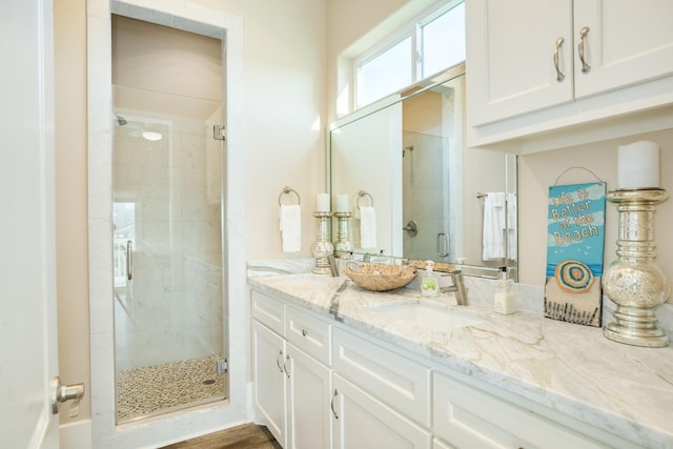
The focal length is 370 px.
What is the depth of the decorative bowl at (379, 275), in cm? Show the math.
Edge pixels: (343, 272), (416, 275)
Real size ≈ 36.2 cm
Size in the image = √((416 - 343)² + (275 - 272)²) = 73 px
Depth = focal length × real size / size in the image = 370 × 36.2 / 73 = 183.5 cm
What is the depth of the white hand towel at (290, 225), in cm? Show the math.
Edge pixels: (290, 204), (290, 253)
Real size ≈ 32.3 cm
Size in the image = 253 - 204 = 49 px
Depth = focal length × real size / size in the image = 370 × 32.3 / 49 = 243.9 cm
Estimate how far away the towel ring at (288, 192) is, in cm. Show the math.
Edge pixels: (277, 199), (301, 199)
Real size ≈ 15.8 cm
Size in the image = 301 - 277 = 24 px
Depth = focal length × real size / size in the image = 370 × 15.8 / 24 = 243.6 cm
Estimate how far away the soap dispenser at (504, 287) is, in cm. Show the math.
Edge pixels: (503, 266), (505, 315)
Real size ≈ 18.1 cm
Size in the image = √((505 - 503)² + (315 - 266)²) = 49 px
Depth = focal length × real size / size in the image = 370 × 18.1 / 49 = 136.7 cm
